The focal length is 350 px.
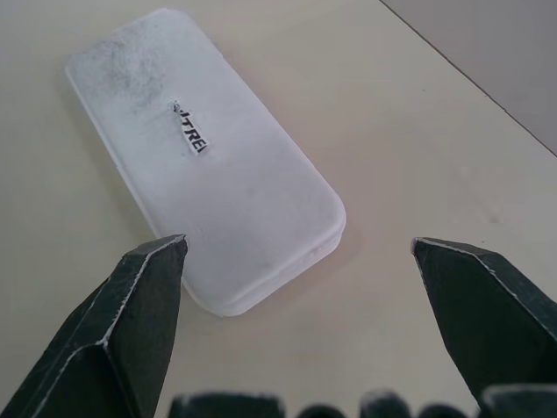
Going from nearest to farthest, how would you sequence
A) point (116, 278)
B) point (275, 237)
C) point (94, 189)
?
point (116, 278) → point (275, 237) → point (94, 189)

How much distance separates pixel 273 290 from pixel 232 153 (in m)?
0.071

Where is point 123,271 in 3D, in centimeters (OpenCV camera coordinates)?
(-3.1, 1.3, 7.0)

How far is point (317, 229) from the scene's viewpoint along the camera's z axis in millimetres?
158

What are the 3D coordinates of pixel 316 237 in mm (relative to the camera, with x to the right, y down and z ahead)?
(17, 13, 156)

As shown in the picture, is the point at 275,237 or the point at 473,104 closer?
the point at 275,237

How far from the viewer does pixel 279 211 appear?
16.2 cm

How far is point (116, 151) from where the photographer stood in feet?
0.599

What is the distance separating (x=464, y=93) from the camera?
22.8cm

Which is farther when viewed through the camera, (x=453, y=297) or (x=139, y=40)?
(x=139, y=40)

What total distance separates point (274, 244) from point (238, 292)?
27mm

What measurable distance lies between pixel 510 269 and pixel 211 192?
0.127 meters

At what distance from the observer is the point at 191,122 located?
18.6 cm

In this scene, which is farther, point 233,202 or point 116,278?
point 233,202

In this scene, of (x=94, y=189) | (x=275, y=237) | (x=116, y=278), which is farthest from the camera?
(x=94, y=189)

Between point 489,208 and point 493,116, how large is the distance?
67 mm

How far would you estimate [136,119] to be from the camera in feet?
0.619

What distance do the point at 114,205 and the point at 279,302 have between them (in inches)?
4.42

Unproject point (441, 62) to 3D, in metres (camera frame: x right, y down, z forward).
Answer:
(0.113, -0.101, 0.239)

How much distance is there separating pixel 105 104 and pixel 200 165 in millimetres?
72

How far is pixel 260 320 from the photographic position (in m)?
0.161

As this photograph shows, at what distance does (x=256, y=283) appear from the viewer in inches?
5.84

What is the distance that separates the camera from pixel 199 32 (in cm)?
21.4
